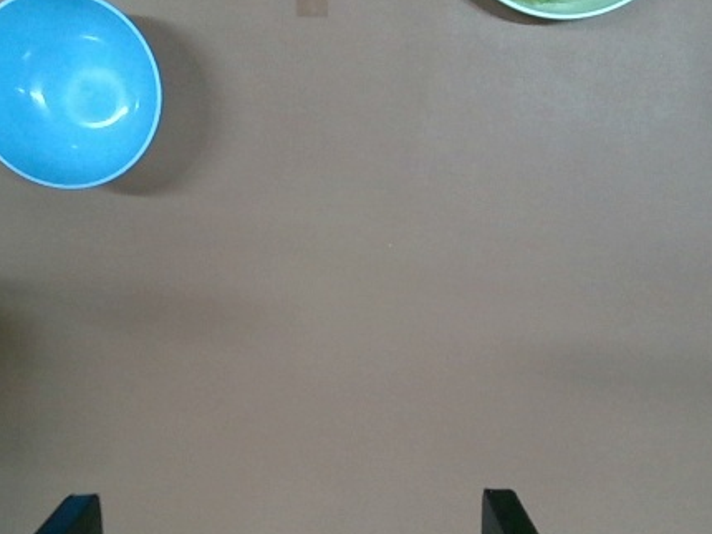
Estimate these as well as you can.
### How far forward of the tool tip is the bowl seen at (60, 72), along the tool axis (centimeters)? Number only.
33.1

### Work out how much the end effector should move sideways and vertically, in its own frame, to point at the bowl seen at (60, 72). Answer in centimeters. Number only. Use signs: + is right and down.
(-19.7, -17.5)

